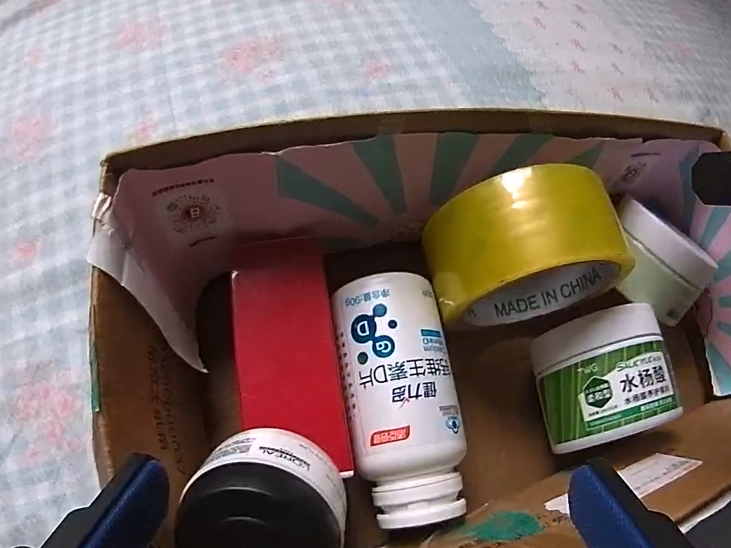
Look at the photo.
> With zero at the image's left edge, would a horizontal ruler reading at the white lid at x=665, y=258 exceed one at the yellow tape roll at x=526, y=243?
Yes.
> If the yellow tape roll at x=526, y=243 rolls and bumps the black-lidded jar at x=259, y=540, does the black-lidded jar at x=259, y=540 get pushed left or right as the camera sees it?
Left.
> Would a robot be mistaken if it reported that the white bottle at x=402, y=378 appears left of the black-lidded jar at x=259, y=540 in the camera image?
Yes.
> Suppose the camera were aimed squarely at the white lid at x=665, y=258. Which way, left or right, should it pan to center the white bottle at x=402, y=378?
Left.
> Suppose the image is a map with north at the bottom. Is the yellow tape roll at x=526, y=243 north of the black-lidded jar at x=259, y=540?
No.
